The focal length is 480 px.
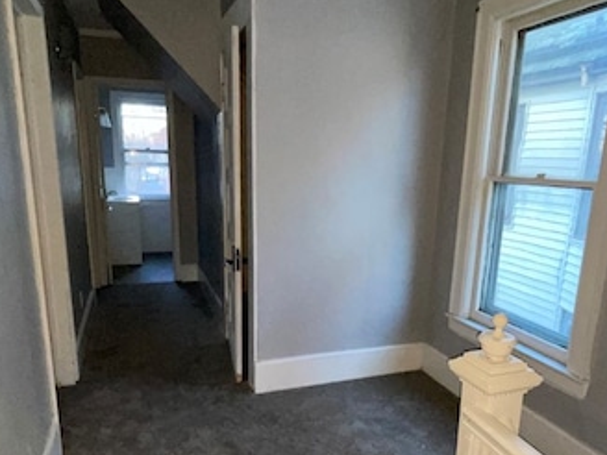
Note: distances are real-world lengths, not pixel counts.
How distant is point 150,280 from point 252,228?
10.2ft

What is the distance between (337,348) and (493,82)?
1715 millimetres

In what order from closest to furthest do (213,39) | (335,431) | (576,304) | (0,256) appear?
1. (0,256)
2. (576,304)
3. (335,431)
4. (213,39)

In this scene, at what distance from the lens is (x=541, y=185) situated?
231 centimetres

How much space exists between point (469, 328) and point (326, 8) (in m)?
1.88

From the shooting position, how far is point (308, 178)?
2.69 m

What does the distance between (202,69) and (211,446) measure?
7.87 ft

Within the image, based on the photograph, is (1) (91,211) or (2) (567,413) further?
(1) (91,211)

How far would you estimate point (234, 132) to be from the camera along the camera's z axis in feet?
8.98

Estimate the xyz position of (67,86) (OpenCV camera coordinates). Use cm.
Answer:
(-178, -104, 382)

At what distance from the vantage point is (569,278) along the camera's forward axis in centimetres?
214

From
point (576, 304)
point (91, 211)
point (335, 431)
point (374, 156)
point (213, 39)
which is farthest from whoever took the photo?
point (91, 211)

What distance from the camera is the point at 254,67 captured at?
2525mm

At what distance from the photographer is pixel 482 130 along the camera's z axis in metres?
2.61

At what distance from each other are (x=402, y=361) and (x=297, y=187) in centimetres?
135

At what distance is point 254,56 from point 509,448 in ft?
7.00

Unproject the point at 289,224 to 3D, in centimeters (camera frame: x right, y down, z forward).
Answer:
(-7, 0, 270)

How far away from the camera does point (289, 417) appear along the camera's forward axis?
2505 millimetres

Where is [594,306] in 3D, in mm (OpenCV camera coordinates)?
(1178, 324, 1895)

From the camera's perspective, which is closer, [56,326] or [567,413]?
[567,413]

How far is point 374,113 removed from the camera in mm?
2767

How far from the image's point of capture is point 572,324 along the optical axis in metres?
1.99

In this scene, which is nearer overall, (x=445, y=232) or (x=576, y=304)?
(x=576, y=304)
